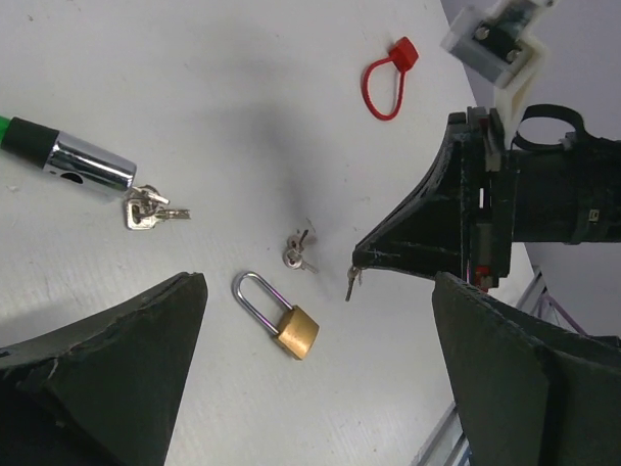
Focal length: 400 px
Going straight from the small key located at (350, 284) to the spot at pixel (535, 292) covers 0.500 meters.
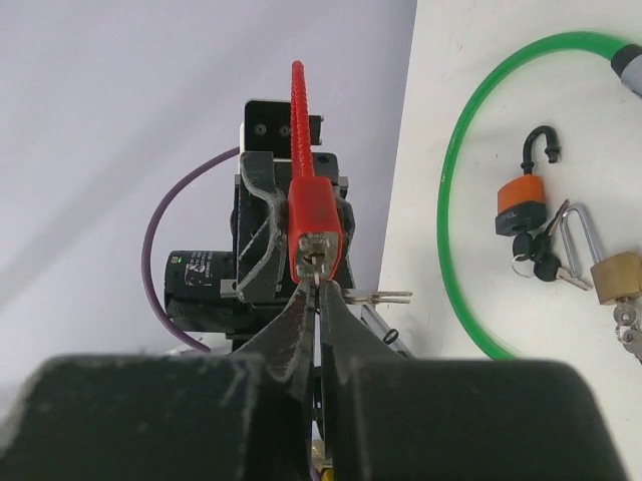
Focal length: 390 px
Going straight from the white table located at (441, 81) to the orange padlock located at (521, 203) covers 0.273 meters.
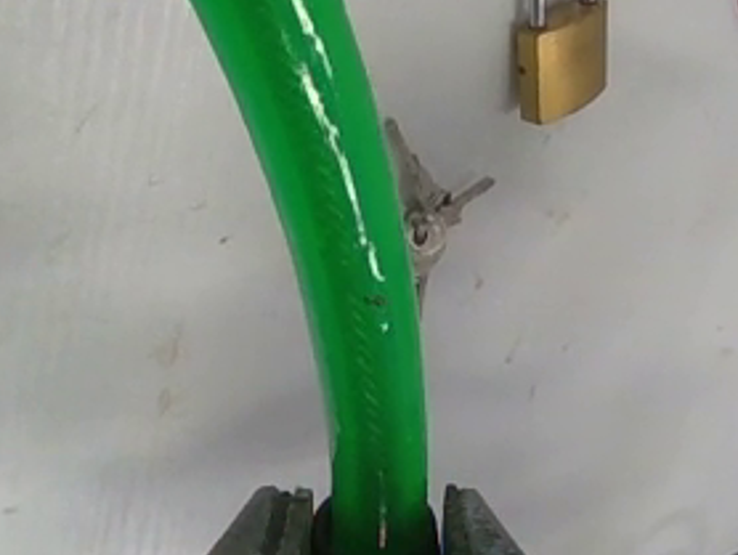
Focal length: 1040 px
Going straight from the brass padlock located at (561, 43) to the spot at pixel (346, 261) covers 0.192 meters.
